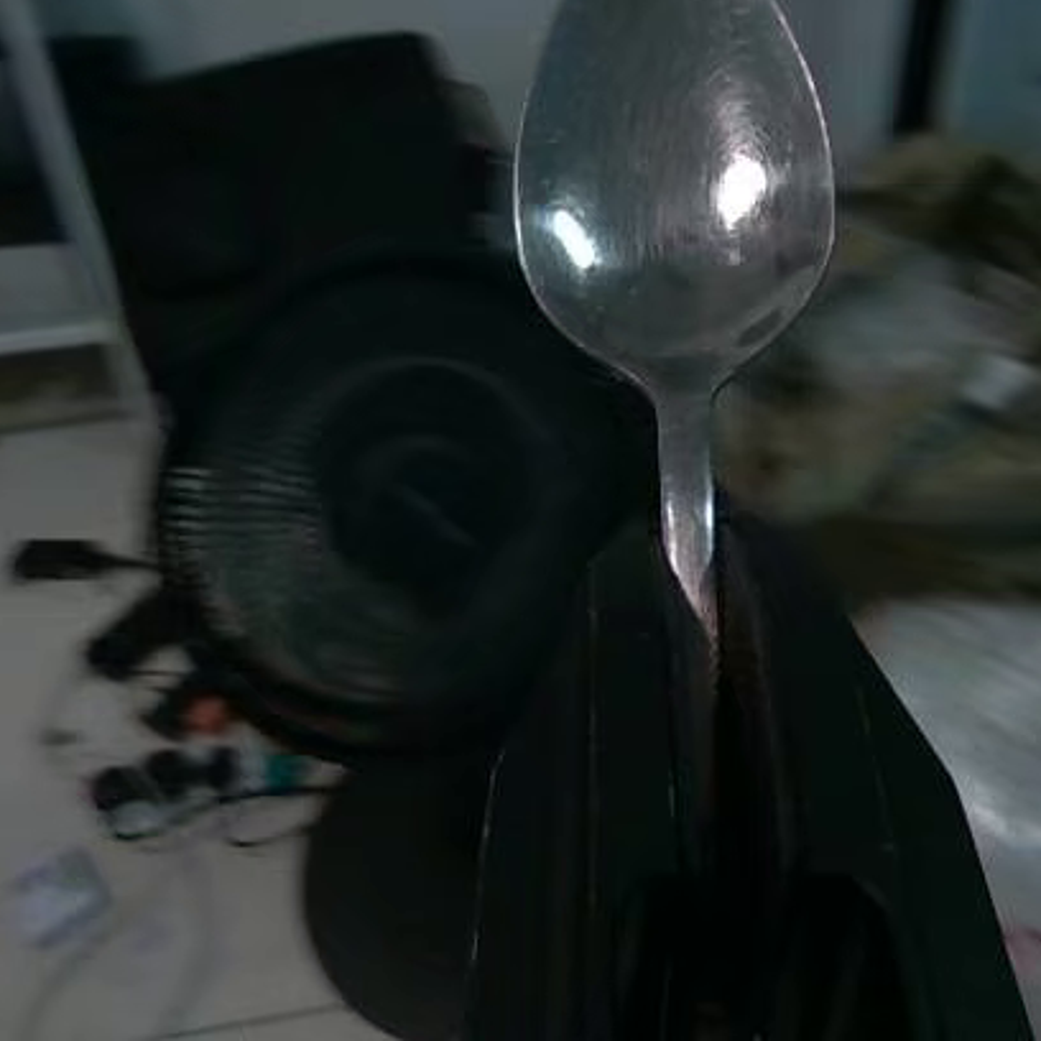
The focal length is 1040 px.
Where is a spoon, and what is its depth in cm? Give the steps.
Location: (674, 146)
Endpoints: (537, 302), (804, 302)
Size in pixels = 804 - 537 = 267 px
Actual size: about 3.2 cm
Distance = focal length * actual size / size in pixels = 1040 * 3.2 / 267 = 12.5 cm
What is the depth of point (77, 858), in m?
0.918
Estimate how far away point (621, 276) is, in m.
0.119
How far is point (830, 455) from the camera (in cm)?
67.6
